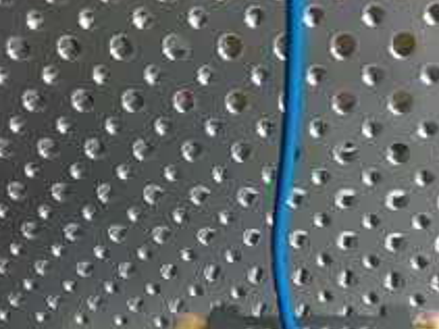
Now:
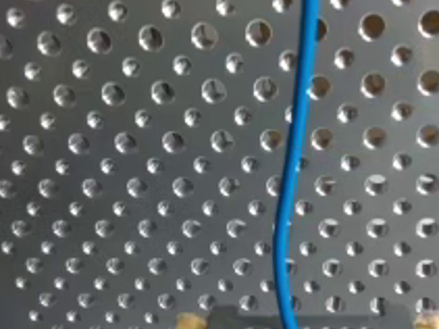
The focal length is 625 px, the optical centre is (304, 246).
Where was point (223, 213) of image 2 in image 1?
[141, 178]
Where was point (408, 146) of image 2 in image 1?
[326, 114]
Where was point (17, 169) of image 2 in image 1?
out of view
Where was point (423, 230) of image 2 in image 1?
[344, 200]
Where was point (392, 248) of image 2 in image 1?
[313, 219]
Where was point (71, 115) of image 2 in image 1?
out of view
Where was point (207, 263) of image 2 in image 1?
[127, 230]
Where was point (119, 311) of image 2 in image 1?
[39, 278]
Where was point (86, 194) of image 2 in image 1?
out of view
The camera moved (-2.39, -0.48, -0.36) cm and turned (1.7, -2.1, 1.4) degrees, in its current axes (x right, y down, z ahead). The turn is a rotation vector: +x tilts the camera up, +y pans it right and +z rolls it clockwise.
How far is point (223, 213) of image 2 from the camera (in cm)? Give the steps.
Same point in image 1: (141, 178)
Lens distortion: small
Corrected for the turn = (141, 178) rotated by (-1.7, 2.1, -1.4) degrees = (164, 201)
Disparity in x = 164 - 223 = -59 px
Pixels from centre = 164 - 304 = -140 px
Depth = (focal length * move right - pixels from centre * move ahead) / disparity = (625 * (-2.39) - (-140) * (-0.36)) / (-59) = (-1493.75 - 50.4) / (-59) = -1544.15 / (-59) = 26.2 cm
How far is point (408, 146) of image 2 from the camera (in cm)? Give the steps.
Same point in image 1: (326, 114)
Lens distortion: small
Corrected for the turn = (326, 114) rotated by (-1.7, 2.1, -1.4) degrees = (346, 132)
Disparity in x = 346 - 408 = -62 px
Pixels from centre = 346 - 304 = 42 px
Depth = (focal length * move right - pixels from centre * move ahead) / disparity = (625 * (-2.39) - 42 * (-0.36)) / (-62) = (-1493.75 - (-15.12)) / (-62) = -1478.63 / (-62) = 23.8 cm
